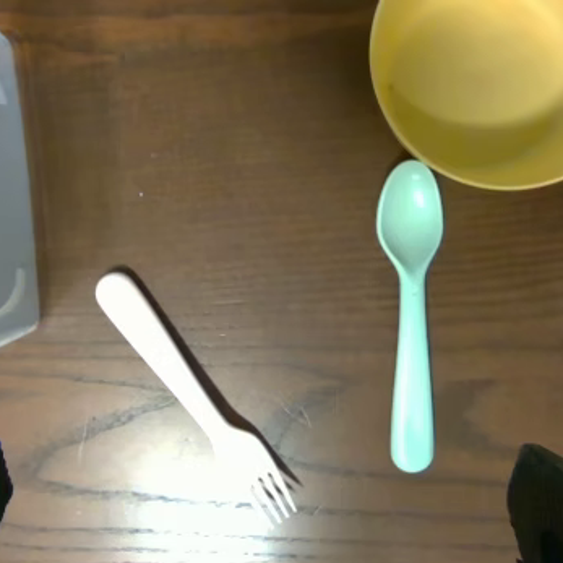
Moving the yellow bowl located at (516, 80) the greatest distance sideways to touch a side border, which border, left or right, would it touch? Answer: left
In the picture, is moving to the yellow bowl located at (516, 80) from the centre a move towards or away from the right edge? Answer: towards
